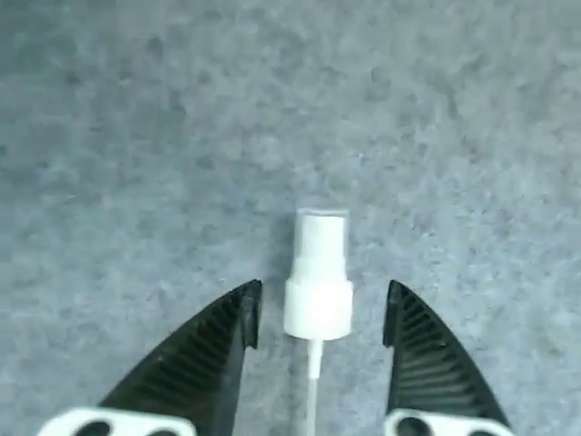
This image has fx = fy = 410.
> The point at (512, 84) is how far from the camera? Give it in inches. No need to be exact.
Maybe 6 in.
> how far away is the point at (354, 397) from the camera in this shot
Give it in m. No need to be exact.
Close to 0.16 m.
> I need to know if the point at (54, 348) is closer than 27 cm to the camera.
Yes.
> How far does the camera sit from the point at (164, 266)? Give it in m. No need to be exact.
The camera is 0.14 m from the point at (164, 266).
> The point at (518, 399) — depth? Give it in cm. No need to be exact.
I'd say 17 cm.
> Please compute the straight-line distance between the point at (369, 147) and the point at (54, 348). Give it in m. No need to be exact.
Estimated: 0.13 m.
